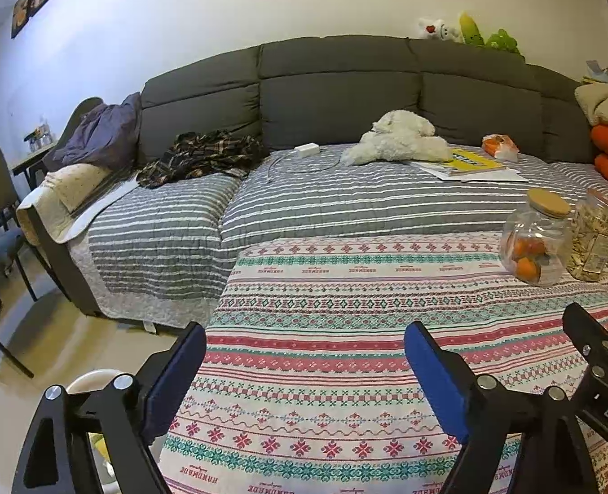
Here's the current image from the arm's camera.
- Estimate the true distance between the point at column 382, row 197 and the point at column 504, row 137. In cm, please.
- 63.4 cm
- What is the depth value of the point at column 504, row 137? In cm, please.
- 70.7 cm
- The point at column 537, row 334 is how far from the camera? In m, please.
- 0.253 m
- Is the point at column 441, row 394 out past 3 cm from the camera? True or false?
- True
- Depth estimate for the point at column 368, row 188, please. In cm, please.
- 53.2 cm
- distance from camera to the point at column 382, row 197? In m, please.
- 0.508 m
